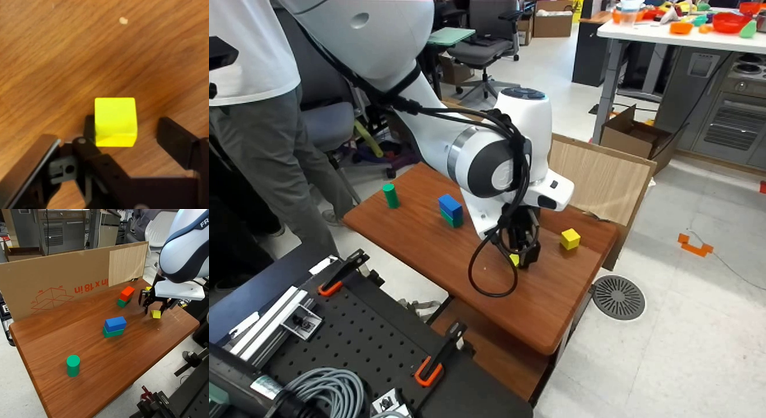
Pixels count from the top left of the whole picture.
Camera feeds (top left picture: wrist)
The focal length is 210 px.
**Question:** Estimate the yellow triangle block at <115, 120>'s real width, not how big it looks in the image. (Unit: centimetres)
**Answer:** 3.0

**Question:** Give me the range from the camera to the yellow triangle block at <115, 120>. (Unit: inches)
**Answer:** 6.1

